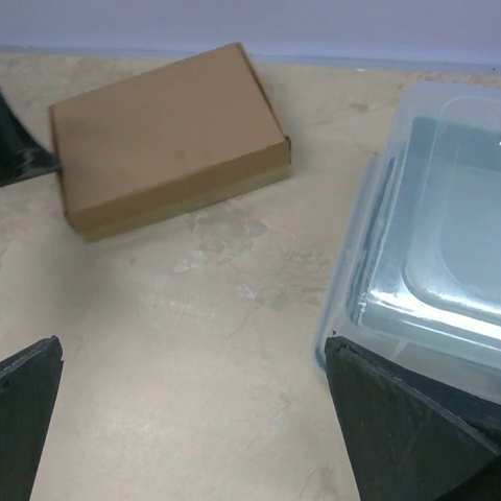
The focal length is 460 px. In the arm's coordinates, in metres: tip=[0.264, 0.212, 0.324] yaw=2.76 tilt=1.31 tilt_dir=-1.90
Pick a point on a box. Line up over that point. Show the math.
Box: pixel (170, 141)
Where the gripper would land: (257, 442)
Offset right in the image ≈ -0.074 m
Offset up in the image ≈ 0.313 m
Image right, in the arm's axes = (cos(yaw), sin(yaw)) = (cos(2.76), sin(2.76)) = (-0.928, 0.372)
Image up, in the arm's axes = (-sin(yaw), cos(yaw)) = (-0.372, -0.928)
Move = offset right × image right + offset up × image up = -0.074 × (-0.928, 0.372) + 0.313 × (-0.372, -0.928) = (-0.048, -0.318) m
Goal = tip + move = (0.264, 0.212) + (-0.048, -0.318) = (0.216, -0.106) m
Length of the move = √((-0.048)² + (-0.318)²) = 0.322 m
Lined up already (within 0.02 m)? 0.322 ≥ 0.02, so no
